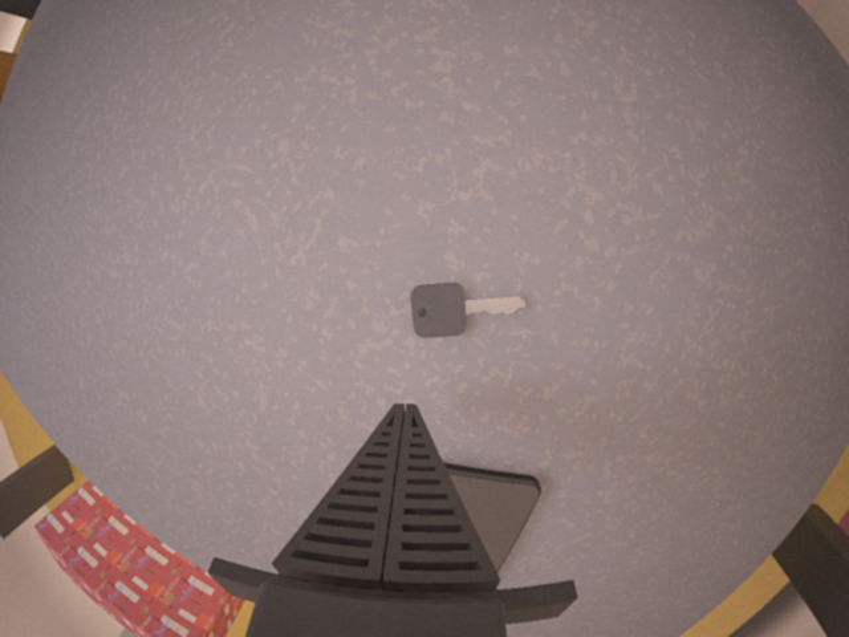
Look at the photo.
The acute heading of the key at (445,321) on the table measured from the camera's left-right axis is 6°.
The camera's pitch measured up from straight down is 15°.
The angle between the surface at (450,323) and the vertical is 90°.
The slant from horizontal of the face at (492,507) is 0°.
